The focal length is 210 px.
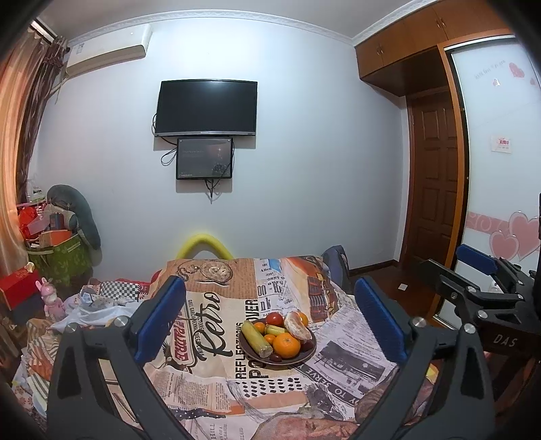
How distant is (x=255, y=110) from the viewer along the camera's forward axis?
136.6 centimetres

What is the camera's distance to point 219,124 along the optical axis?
4.310 feet

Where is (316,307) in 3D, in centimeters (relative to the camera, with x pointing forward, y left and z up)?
(61.3, -14.4, -28.7)

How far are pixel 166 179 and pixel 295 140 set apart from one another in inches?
40.42

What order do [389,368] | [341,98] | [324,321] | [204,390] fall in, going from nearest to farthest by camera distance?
[204,390]
[389,368]
[324,321]
[341,98]

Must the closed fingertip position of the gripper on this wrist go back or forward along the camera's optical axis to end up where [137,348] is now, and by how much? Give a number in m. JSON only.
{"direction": "back", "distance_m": 0.070}

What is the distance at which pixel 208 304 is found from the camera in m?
0.587

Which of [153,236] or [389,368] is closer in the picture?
[389,368]

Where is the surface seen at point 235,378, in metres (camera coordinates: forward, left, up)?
(0.339, 0.076, -0.338)

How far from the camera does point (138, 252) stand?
4.470 feet

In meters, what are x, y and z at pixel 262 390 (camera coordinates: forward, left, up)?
(0.308, 0.018, -0.343)

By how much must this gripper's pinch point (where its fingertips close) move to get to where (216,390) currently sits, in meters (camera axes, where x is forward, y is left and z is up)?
(0.165, 0.108, -0.305)

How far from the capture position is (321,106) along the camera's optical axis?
1.570m

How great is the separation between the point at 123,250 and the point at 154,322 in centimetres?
167.5

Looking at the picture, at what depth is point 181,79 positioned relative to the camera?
121.1cm

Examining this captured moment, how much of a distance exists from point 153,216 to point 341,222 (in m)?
1.592

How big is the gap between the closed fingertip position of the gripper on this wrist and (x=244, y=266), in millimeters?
745

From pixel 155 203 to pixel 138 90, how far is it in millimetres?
915

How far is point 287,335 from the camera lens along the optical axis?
1.381ft

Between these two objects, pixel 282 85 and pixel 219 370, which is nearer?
pixel 219 370

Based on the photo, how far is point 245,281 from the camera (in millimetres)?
758

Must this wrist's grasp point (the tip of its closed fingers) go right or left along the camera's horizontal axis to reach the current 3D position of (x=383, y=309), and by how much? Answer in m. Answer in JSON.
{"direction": "right", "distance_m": 0.055}

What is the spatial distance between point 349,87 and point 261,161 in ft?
3.838

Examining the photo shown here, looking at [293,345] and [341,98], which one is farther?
[341,98]

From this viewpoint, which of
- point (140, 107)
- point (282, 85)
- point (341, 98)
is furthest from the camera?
point (341, 98)

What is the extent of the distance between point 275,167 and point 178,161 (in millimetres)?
719

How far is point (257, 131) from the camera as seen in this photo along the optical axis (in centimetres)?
146.9
